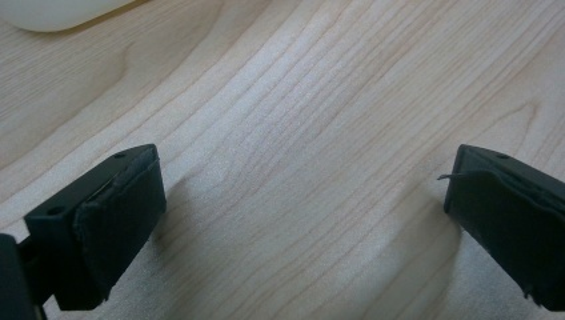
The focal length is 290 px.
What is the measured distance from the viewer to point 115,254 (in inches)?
2.50

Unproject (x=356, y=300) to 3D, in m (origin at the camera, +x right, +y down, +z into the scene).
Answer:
(0.022, 0.041, 0.085)

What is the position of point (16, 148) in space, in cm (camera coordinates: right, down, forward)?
(-9.6, -0.4, 10.4)

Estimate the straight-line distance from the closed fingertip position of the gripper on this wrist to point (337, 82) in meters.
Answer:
0.04

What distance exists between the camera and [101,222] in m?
0.06

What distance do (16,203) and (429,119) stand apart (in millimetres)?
148

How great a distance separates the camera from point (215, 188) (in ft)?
0.32

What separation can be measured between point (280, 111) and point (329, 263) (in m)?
0.06

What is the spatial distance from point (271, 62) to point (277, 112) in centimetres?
2.4

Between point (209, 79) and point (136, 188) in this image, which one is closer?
point (136, 188)

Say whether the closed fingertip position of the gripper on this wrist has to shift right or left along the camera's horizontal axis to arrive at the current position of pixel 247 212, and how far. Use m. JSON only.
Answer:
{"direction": "left", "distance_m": 0.021}

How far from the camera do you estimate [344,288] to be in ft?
0.28

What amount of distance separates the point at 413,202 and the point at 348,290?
36 mm

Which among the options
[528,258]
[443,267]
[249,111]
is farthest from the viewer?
[249,111]

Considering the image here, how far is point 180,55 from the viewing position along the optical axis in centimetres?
12.0

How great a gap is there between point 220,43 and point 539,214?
4.66 inches

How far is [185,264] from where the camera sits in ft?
0.29

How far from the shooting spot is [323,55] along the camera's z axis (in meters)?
0.12

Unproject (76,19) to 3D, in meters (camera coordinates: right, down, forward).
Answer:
(-0.087, -0.060, 0.122)

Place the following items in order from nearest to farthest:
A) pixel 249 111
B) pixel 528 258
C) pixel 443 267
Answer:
pixel 528 258
pixel 443 267
pixel 249 111

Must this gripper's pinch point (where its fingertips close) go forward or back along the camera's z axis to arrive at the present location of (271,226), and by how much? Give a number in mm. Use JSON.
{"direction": "back", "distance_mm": 18}

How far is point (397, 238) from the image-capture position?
0.09 meters

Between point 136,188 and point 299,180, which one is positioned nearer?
point 136,188

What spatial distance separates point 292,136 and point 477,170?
0.06m

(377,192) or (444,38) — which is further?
(444,38)

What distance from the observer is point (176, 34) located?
125 millimetres

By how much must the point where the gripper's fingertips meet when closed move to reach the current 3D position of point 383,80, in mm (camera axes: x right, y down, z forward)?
(30, -34, 4)
